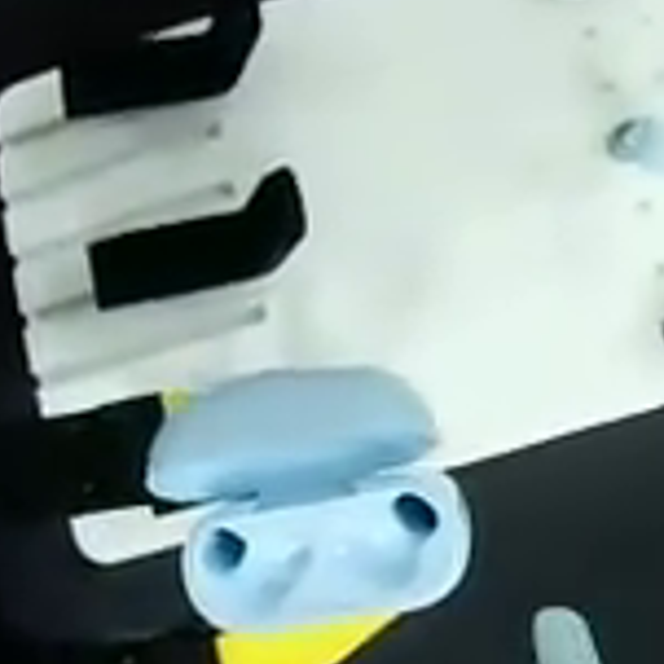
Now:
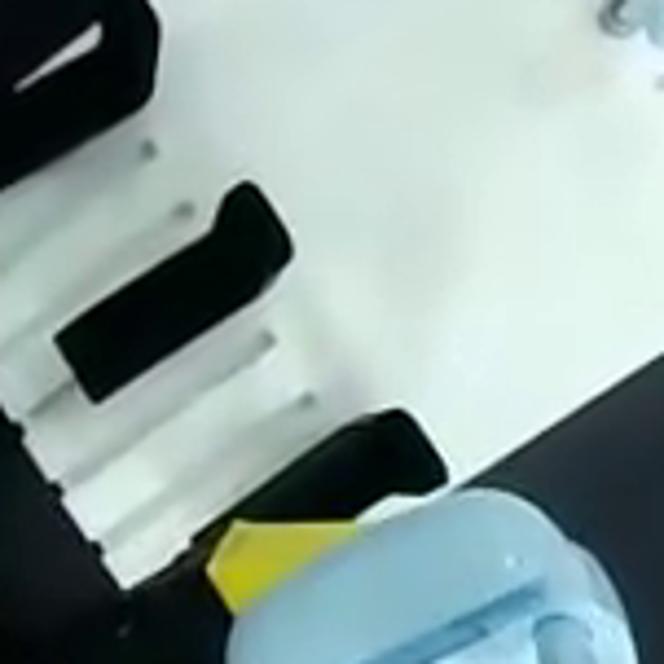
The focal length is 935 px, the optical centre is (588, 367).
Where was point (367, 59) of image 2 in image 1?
[411, 116]
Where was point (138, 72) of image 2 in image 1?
[227, 66]
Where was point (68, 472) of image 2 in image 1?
[51, 371]
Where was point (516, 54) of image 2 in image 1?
[531, 149]
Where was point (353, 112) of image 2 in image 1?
[387, 154]
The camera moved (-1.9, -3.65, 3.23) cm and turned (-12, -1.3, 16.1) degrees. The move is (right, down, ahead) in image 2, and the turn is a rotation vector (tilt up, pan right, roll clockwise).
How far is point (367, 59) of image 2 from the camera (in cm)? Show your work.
In image 1: (411, 116)
Lens distortion: too large to triangulate
Estimated depth ≈ 22.6 cm
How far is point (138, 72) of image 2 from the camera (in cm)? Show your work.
In image 1: (227, 66)
Lens distortion: too large to triangulate
Estimated depth ≈ 19.7 cm
